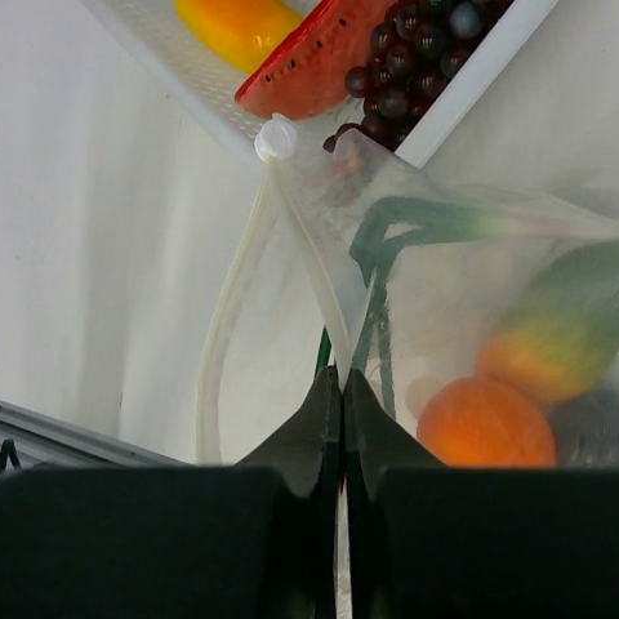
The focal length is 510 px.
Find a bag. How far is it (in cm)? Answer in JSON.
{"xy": [495, 315], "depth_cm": 33.8}
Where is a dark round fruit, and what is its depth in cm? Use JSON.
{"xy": [430, 38], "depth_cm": 29.1}
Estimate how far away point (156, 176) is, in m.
0.480
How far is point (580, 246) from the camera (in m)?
0.315
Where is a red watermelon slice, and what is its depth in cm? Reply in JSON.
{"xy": [298, 83], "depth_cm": 34.1}
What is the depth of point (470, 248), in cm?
34.7
